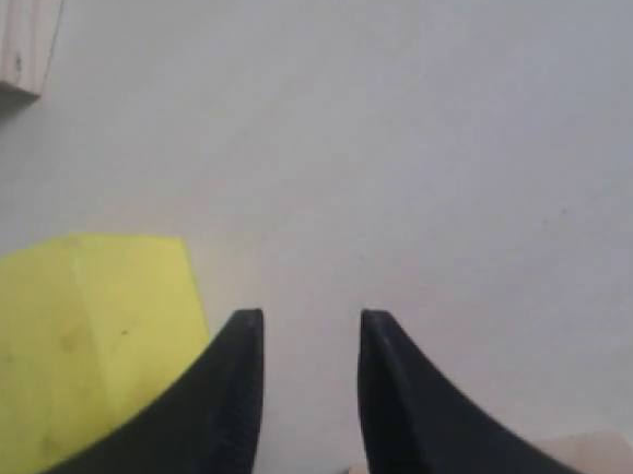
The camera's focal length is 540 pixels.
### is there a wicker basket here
no

### Give me the difference in range between pixel (33, 67) and the yellow cube near (62, 351), the first being farther.
Pixel (33, 67) sits 68 mm further back.

